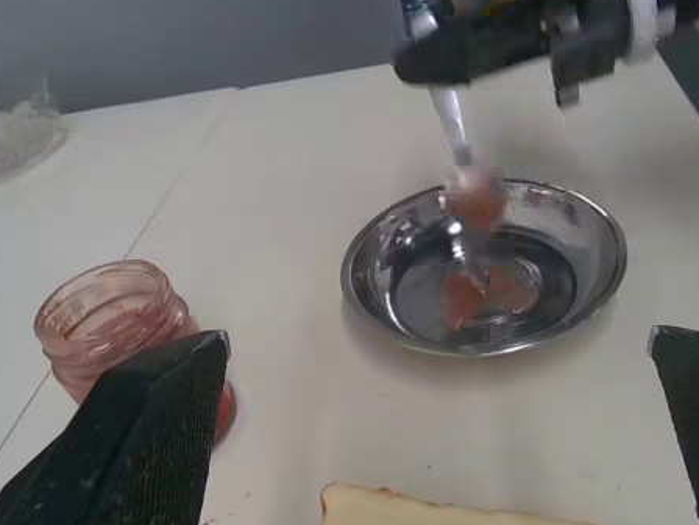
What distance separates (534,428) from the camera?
0.806ft

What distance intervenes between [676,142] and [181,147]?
0.408 meters

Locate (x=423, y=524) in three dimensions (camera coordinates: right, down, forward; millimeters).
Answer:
(27, 95, 216)

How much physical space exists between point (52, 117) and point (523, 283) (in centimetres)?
53.1

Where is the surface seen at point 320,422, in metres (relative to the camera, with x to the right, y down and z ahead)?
(-0.013, 0.072, 0.276)

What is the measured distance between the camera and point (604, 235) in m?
0.300

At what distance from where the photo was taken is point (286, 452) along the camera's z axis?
26.7 cm

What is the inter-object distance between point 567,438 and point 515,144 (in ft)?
0.791

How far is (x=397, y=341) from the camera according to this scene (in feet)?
0.918

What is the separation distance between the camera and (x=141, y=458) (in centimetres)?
6.7

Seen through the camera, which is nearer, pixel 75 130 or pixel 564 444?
pixel 564 444

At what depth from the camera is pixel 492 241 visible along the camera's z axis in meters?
0.339

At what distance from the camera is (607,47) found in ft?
0.858

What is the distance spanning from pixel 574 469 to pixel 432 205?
174mm

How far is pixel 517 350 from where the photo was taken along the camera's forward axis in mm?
261

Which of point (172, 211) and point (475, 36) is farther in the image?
point (172, 211)

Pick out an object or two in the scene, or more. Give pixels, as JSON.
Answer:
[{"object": "spoon", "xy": [457, 163]}]

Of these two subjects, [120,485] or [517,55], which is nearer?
[120,485]
